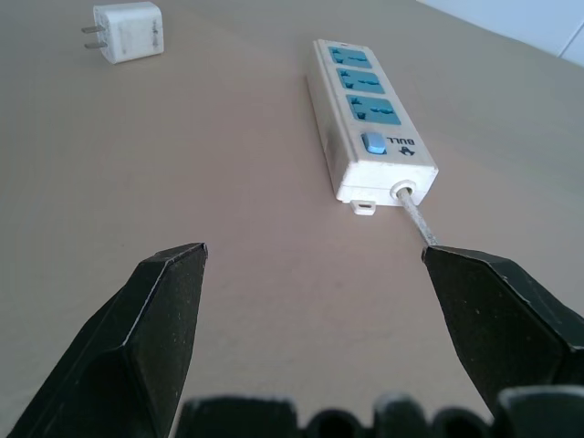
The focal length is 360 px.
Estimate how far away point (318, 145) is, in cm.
29.5
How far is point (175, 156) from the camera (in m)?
0.246
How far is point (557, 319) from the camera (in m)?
0.062
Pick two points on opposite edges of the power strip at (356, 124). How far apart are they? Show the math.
Physical size ≈ 6.7 cm
Opposite edges: (320, 134), (406, 112)
Size in pixels = sqrt((406 - 320)^2 + (134 - 112)^2) = 89 px
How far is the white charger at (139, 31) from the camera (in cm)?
28.9
